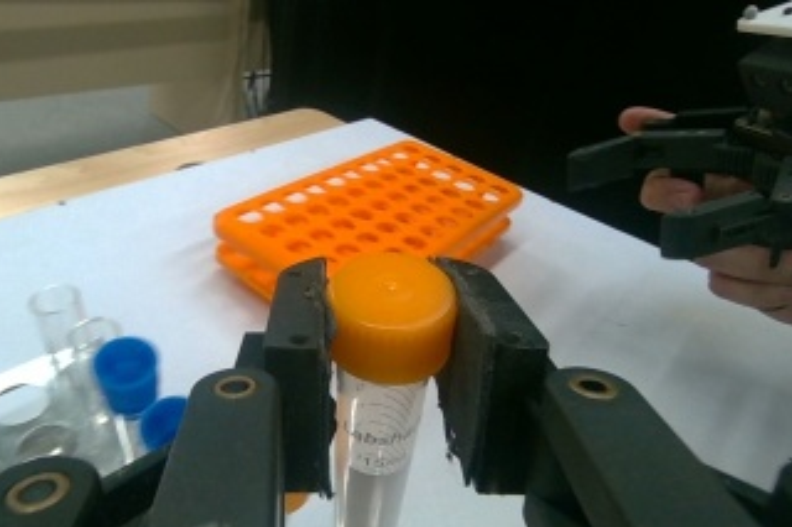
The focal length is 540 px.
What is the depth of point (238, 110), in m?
1.93
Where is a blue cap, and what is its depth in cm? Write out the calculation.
Pixel: (124, 359)
Edges: (124, 337), (124, 414)
Span in the image = 414 - 337 = 77 px
Actual span: about 2.0 cm
Distance = focal length * actual span / span in the image = 540 * 2.0 / 77 = 14.0 cm
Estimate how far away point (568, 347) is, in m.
0.37
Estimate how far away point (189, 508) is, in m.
0.05
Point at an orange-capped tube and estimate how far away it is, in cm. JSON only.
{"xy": [389, 290], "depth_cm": 9.5}
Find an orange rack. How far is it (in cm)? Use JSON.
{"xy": [404, 201], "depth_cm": 40.3}
